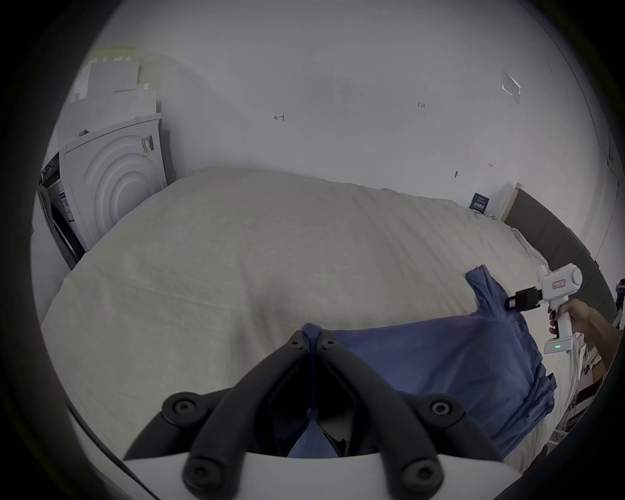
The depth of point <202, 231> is 0.38 m.
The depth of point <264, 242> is 0.37 m.
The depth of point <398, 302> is 0.29 m.
